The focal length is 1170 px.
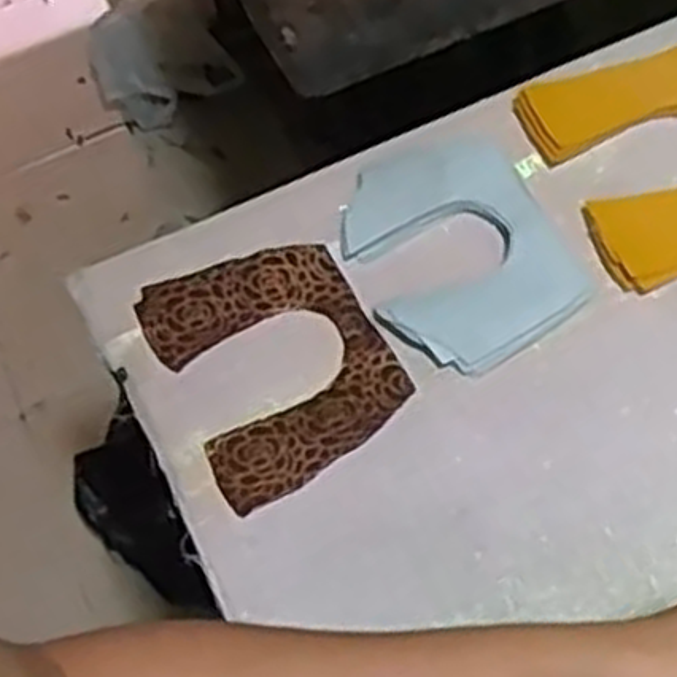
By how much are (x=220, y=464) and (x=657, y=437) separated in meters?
0.248

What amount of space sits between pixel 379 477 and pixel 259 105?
1175 mm

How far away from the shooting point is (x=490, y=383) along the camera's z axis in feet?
2.224

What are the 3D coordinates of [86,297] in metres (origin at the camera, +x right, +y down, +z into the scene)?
(-0.152, -0.025, 0.717)

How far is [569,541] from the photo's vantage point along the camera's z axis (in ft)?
2.096

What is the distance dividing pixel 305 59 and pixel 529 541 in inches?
15.09

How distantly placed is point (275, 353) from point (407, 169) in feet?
0.484

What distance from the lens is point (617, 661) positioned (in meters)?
0.383

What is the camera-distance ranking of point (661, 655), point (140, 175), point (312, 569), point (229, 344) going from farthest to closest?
point (140, 175) > point (229, 344) > point (312, 569) > point (661, 655)

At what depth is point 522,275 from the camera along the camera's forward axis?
70.5cm

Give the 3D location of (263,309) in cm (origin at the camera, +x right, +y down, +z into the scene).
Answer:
(-4.6, -1.8, 71.8)

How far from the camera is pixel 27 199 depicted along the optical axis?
178.9 centimetres

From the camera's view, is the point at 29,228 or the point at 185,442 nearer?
the point at 185,442

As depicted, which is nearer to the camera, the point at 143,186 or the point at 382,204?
the point at 382,204

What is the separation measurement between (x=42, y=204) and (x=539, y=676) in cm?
152.0

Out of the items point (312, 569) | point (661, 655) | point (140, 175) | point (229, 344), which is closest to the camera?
point (661, 655)

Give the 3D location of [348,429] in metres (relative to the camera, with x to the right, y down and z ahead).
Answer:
(0.006, 0.052, 0.675)

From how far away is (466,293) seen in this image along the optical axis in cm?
70.4

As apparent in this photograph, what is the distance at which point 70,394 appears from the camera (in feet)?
5.325

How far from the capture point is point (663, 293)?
0.693m

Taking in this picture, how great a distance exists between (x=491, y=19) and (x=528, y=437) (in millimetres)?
353

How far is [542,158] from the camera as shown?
2.448 ft

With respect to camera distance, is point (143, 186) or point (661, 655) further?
point (143, 186)
